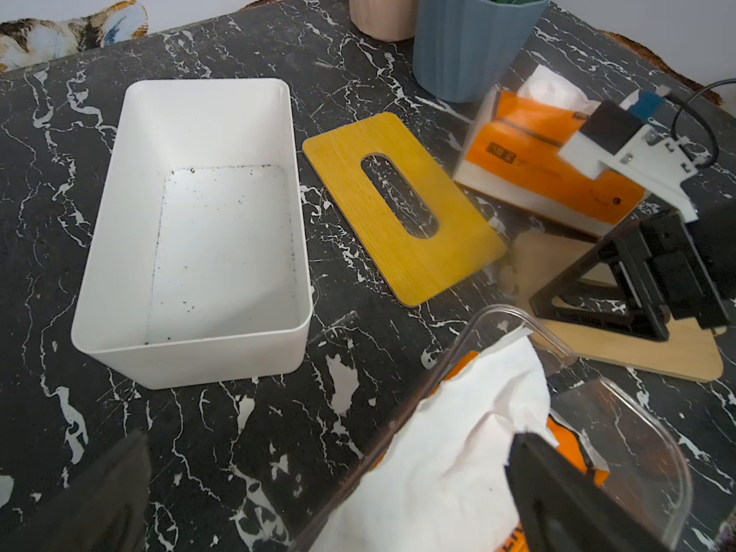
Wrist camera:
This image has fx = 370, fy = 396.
Seen from the wrist camera, should the robot steer its gripper right or left to retreat from the orange tissue paper pack at (441, 464)?
Answer:
left
To move the empty white tissue box at (217, 240) toward the middle of the image, do I slide it right or left?
Answer:
right
